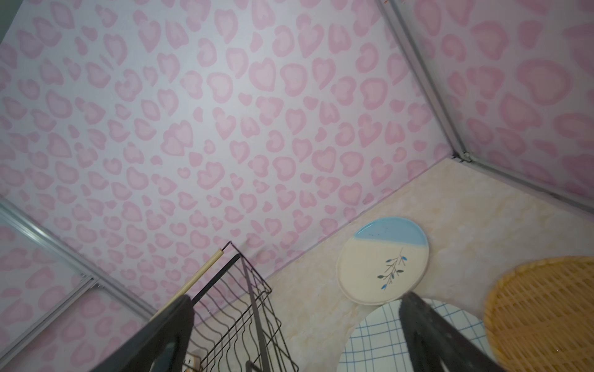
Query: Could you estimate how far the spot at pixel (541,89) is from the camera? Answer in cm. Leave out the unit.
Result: 30.3
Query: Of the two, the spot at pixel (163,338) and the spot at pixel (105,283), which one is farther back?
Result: spot at pixel (105,283)
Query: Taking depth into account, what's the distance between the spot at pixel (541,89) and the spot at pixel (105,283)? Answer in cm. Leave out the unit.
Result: 125.4
